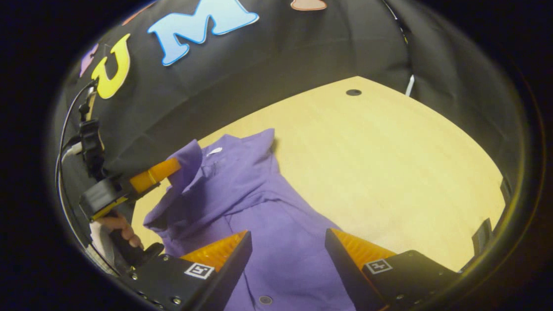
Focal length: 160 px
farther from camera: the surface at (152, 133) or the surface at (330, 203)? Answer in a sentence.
I think the surface at (152, 133).
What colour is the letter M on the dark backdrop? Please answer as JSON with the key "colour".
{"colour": "light blue"}
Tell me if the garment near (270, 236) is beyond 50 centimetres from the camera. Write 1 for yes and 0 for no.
0
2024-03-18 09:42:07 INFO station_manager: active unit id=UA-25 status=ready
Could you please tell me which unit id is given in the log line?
The unit id given in the log line is UA-25.
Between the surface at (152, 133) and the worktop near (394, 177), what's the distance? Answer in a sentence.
I'd say 81.7 centimetres.
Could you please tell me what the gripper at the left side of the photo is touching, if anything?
The purple garment
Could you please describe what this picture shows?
A wide-angle view shows a piece of clothing lying on a table, with gripper jaws in the foreground, another gripper at the left and a dark curtain-like backdrop with colourful letters behind.
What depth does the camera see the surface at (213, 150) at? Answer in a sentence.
Its depth is about 46.6 centimetres.
